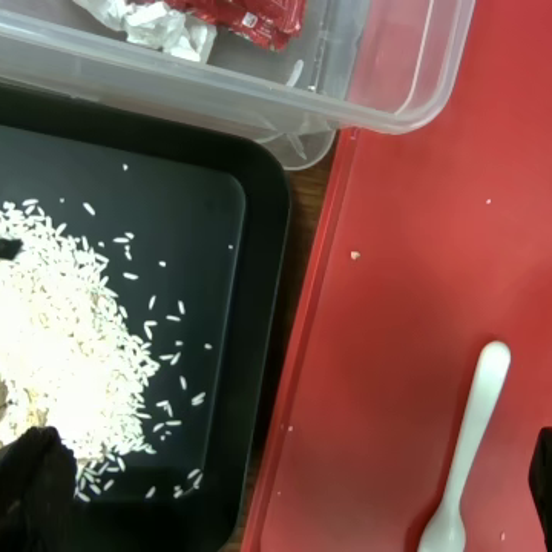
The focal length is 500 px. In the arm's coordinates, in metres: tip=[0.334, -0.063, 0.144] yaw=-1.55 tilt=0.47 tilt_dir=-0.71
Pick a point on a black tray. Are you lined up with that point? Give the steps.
Black tray: pixel (11, 140)
Spot straight below the gripper: (198, 314)
Offset right in the image ≈ -0.075 m
Offset up in the image ≈ 0.077 m
Image right, in the arm's axes = (cos(yaw), sin(yaw)) = (cos(-1.55), sin(-1.55)) = (0.021, -1.000)
Image up, in the arm's axes = (-sin(yaw), cos(yaw)) = (1.000, 0.021)
Move = offset right × image right + offset up × image up = -0.075 × (0.021, -1.000) + 0.077 × (1.000, 0.021) = (0.075, 0.077) m
Target = tip + move = (0.334, -0.063) + (0.075, 0.077) = (0.409, 0.014) m
Length of the move = √(0.075² + 0.077²) = 0.107 m
Lined up (within 0.02 m)? 0.107 ≥ 0.02, so no
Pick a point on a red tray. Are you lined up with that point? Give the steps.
Red tray: pixel (532, 216)
Spot straight below the gripper: (198, 314)
Offset right in the image ≈ 0.200 m
Offset up in the image ≈ 0.049 m
Image right, in the arm's axes = (cos(yaw), sin(yaw)) = (cos(-1.55), sin(-1.55)) = (0.021, -1.000)
Image up, in the arm's axes = (-sin(yaw), cos(yaw)) = (1.000, 0.021)
Move = offset right × image right + offset up × image up = 0.200 × (0.021, -1.000) + 0.049 × (1.000, 0.021) = (0.053, -0.199) m
Target = tip + move = (0.334, -0.063) + (0.053, -0.199) = (0.387, -0.262) m
Length of the move = √(0.053² + (-0.199)²) = 0.206 m
Lined up (within 0.02 m)? 0.206 ≥ 0.02, so no
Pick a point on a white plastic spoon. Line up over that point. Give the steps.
White plastic spoon: pixel (491, 368)
Spot straight below the gripper: (198, 314)
Offset right in the image ≈ 0.172 m
Offset up in the image ≈ -0.042 m
Image right, in the arm's axes = (cos(yaw), sin(yaw)) = (cos(-1.55), sin(-1.55)) = (0.021, -1.000)
Image up, in the arm's axes = (-sin(yaw), cos(yaw)) = (1.000, 0.021)
Move = offset right × image right + offset up × image up = 0.172 × (0.021, -1.000) + (-0.042) × (1.000, 0.021) = (-0.038, -0.173) m
Target = tip + move = (0.334, -0.063) + (-0.038, -0.173) = (0.296, -0.236) m
Length of the move = √((-0.038)² + (-0.173)²) = 0.177 m
Already lined up (within 0.02 m)? 0.177 ≥ 0.02, so no
